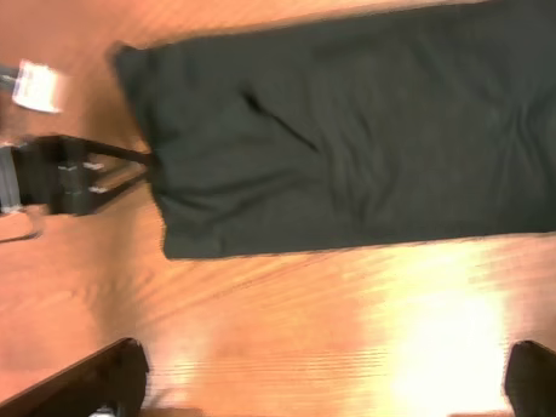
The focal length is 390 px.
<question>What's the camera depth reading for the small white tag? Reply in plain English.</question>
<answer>About 34 cm from the camera.</answer>
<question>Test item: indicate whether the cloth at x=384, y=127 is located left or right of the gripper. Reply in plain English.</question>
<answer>Confirmed: right.</answer>
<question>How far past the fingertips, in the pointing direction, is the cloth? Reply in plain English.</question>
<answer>Around 25 cm forward.</answer>
